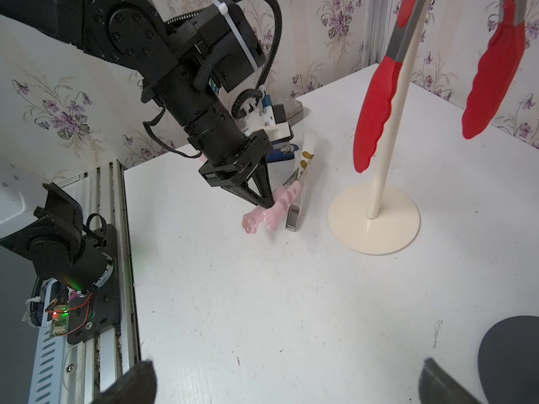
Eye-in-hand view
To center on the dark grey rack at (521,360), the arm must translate right.
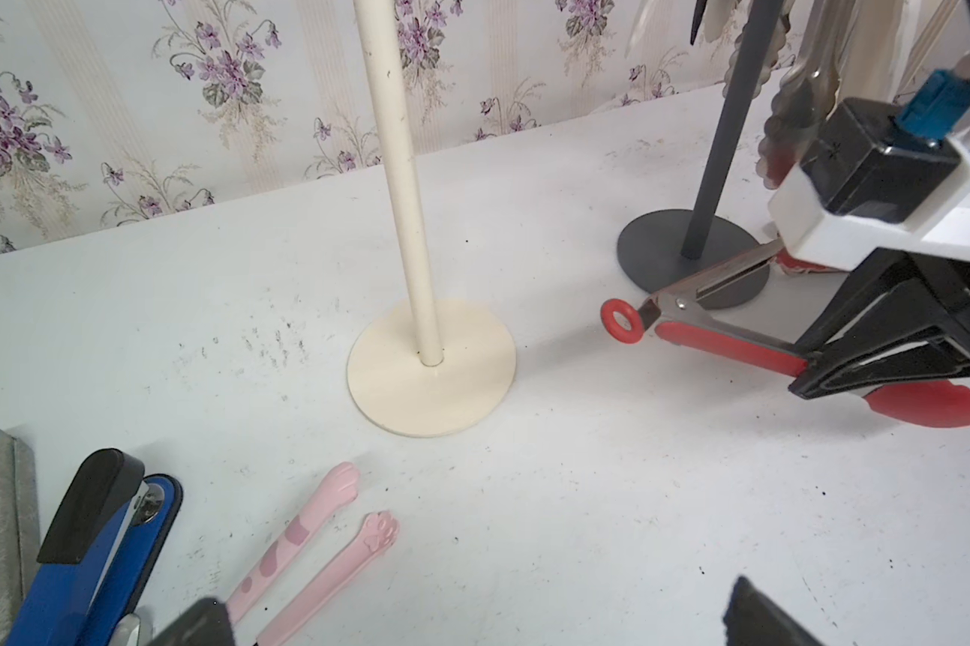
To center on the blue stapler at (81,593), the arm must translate left.
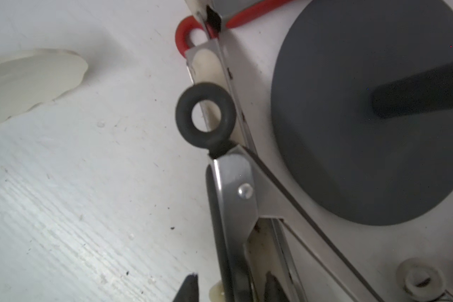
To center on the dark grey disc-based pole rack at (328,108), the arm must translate right.
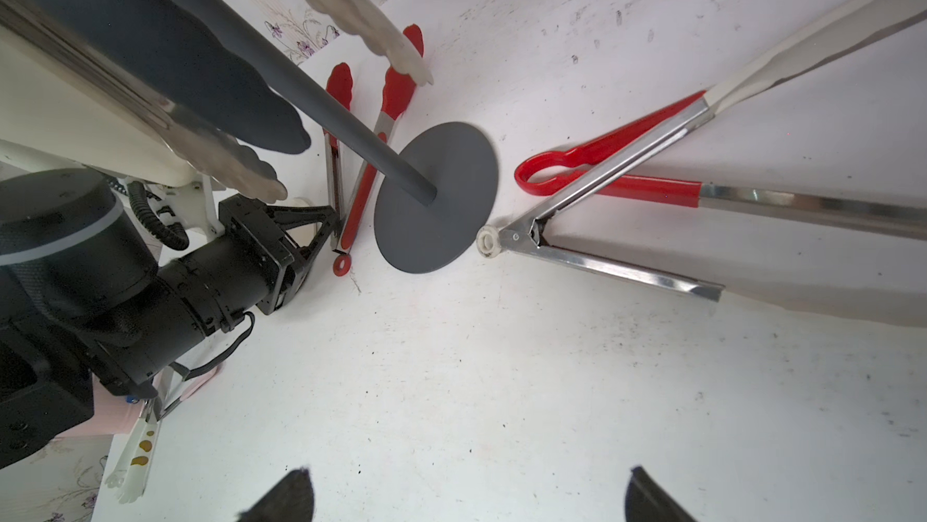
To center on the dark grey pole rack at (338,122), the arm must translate left.
